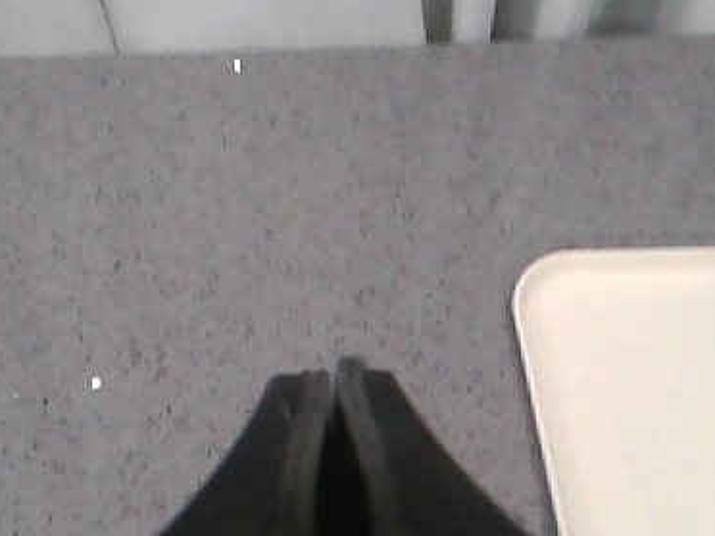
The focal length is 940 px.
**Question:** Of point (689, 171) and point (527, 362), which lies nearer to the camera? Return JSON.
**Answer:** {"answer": "point (527, 362)"}

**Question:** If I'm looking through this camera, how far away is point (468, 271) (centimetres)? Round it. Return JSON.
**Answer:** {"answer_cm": 48}

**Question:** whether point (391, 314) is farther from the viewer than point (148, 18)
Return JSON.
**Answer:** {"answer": false}

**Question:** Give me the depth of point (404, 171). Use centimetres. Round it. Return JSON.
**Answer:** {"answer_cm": 52}

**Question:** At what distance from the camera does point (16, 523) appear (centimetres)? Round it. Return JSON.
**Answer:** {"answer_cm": 39}

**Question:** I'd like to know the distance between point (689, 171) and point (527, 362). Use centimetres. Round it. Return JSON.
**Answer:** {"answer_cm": 17}

